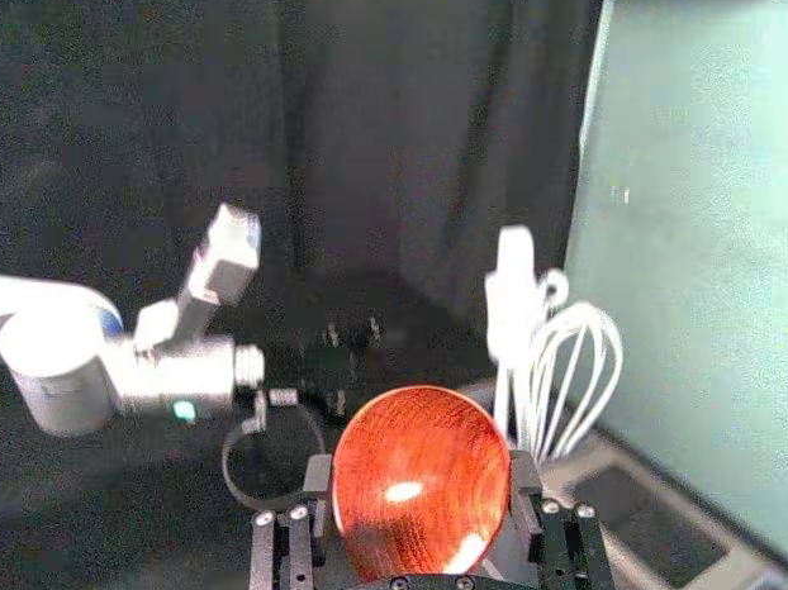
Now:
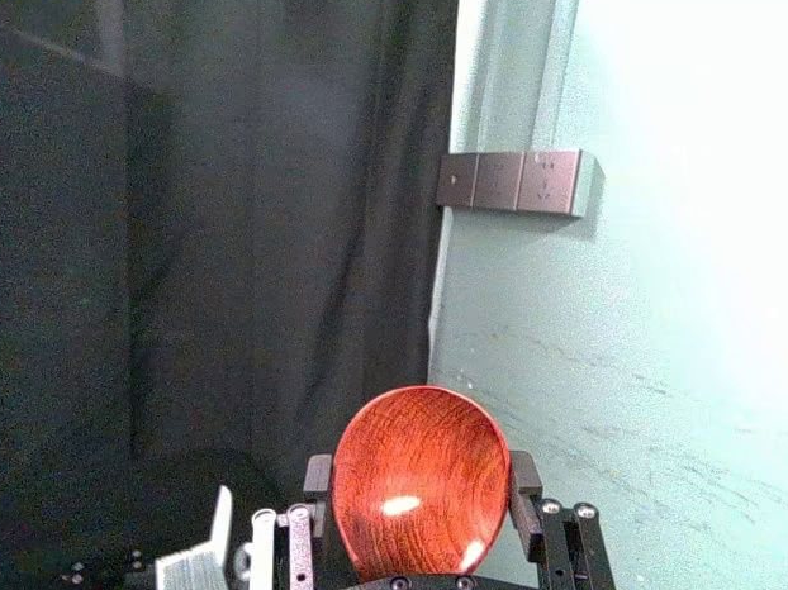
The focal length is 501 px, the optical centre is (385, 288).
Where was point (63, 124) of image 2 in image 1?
out of view
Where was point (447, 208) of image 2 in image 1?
out of view
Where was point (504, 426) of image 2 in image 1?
[666, 231]
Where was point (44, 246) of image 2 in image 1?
[205, 67]
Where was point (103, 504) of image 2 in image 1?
[286, 315]
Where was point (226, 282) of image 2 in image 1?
[372, 99]
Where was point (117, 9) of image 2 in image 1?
out of view
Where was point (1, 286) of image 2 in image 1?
[173, 113]
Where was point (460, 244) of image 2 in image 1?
[619, 37]
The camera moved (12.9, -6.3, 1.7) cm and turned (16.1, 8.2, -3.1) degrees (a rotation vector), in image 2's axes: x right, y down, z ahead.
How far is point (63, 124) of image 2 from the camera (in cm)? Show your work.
Match in image 1: out of view, so can't triangulate
Depth by eye ≈ 63.9 cm
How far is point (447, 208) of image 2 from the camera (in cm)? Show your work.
Match in image 1: out of view, so can't triangulate
Depth by eye ≈ 88.4 cm
